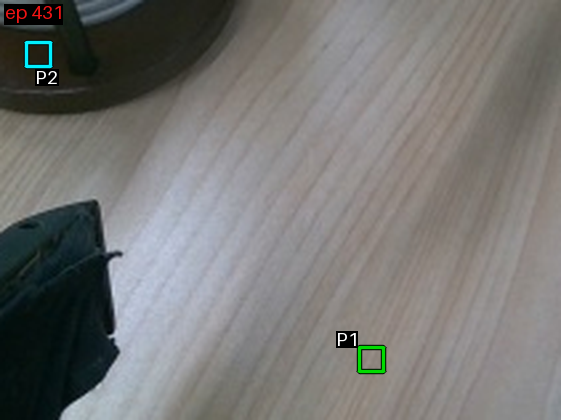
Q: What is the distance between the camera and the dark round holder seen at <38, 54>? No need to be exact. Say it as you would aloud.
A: One hundred sixty-six millimetres
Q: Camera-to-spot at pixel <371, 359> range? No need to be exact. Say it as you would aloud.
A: One hundred fifty-three millimetres
